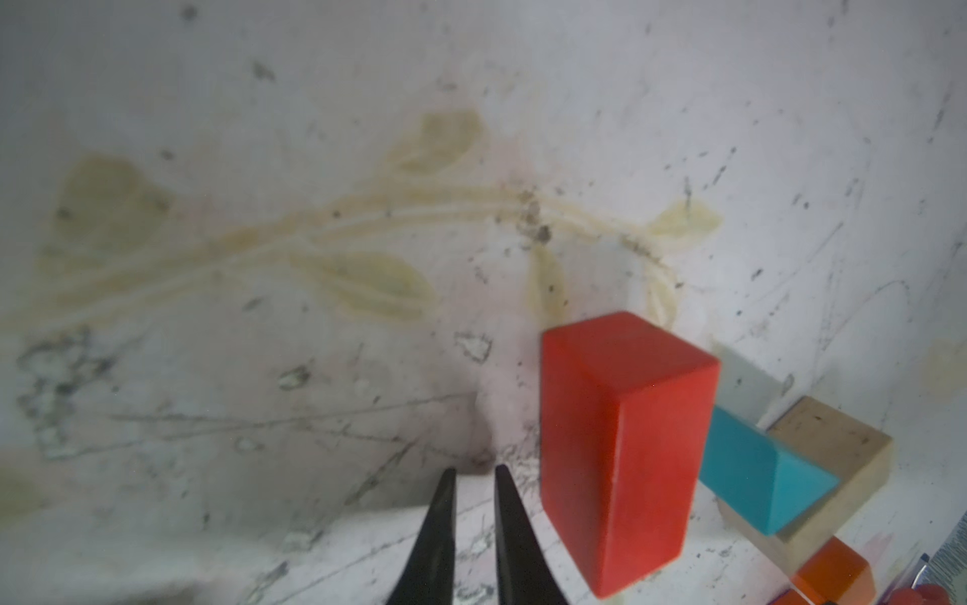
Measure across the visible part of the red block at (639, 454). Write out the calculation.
True size: about 4.1 cm
Opposite edges: (541, 453), (702, 456)
Apparent size = sqrt((702 - 541)^2 + (456 - 453)^2) = 161 px
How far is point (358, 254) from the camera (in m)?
0.070
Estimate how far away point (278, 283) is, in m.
0.066
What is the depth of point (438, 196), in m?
0.072
